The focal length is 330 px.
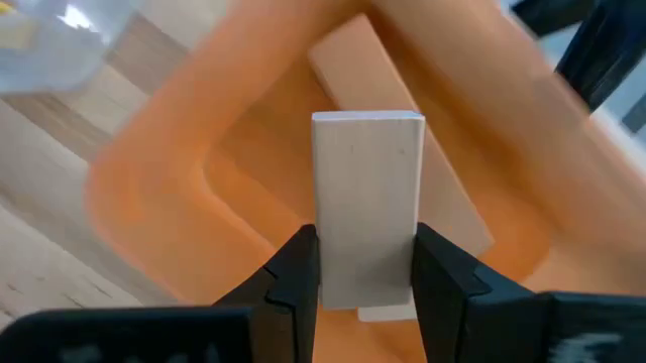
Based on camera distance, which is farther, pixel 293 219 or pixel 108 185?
pixel 293 219

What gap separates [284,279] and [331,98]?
101 mm

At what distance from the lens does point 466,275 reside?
0.070 m

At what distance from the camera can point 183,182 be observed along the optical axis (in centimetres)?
15.3

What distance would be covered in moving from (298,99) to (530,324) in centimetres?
13.4

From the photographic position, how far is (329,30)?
5.81 inches

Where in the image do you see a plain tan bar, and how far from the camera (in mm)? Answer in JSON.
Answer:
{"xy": [367, 192], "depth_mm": 93}

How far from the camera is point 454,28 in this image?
0.377 feet

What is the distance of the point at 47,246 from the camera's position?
0.534 feet

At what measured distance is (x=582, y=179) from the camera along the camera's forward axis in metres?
0.128

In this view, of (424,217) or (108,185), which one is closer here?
(108,185)

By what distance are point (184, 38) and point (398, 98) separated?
0.103 m

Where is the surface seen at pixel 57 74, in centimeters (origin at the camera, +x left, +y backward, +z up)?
(12.8, -15.2, 5.1)

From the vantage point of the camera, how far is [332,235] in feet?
0.318

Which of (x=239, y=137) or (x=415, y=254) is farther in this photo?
(x=239, y=137)

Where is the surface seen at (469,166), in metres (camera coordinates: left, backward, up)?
(-0.071, -0.166, 0.008)

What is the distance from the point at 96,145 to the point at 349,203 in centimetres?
13.7

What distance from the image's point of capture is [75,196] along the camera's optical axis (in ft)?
0.525
